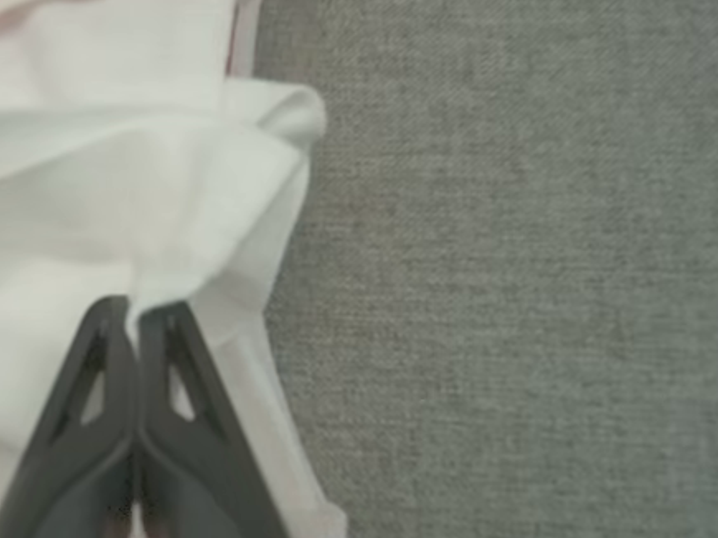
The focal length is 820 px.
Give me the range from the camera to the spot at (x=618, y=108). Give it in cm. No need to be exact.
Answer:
16
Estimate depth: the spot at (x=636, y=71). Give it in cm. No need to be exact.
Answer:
17
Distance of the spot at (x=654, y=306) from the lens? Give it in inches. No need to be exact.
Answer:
6
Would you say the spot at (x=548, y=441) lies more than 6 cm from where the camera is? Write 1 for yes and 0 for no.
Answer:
1
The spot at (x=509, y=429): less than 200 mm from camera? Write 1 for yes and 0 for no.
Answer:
1
